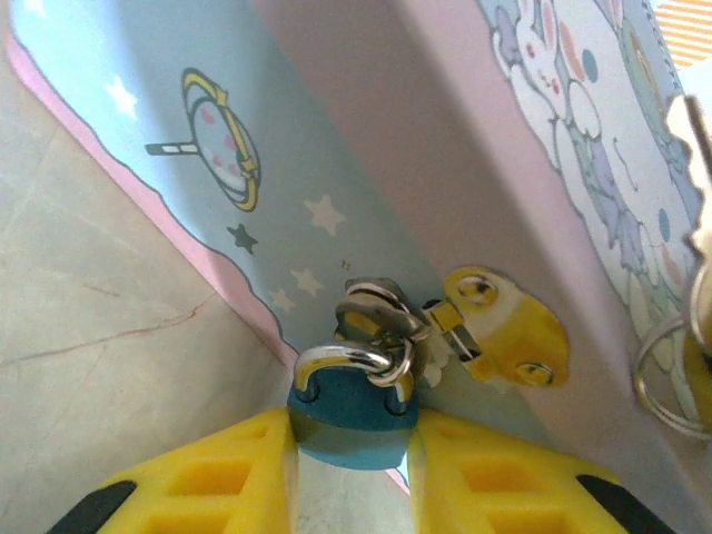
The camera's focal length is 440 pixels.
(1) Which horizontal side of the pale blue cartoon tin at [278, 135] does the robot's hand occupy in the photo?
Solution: right
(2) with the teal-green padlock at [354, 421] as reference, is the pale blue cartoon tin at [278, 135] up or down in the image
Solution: up
